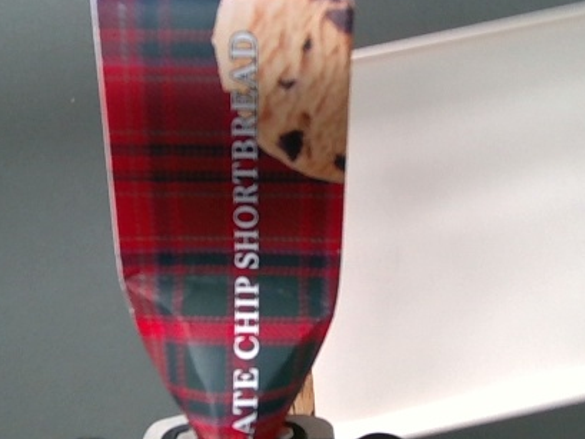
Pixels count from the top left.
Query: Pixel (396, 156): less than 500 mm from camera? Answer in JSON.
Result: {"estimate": true}
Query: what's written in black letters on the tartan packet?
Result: the letters on the packet are white or silvery, not black, and the readable part says "ate chip shortbread".
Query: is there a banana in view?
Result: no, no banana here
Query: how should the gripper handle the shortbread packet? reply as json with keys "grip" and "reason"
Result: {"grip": "gentle", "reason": "the contents could crumble if squeezed hard"}
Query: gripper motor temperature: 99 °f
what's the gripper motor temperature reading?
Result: 99 °f
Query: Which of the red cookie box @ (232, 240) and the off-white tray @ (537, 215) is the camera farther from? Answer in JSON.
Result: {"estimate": "off-white tray"}
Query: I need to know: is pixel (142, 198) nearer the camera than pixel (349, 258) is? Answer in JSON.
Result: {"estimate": true}
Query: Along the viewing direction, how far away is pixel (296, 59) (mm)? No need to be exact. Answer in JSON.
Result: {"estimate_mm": 97}
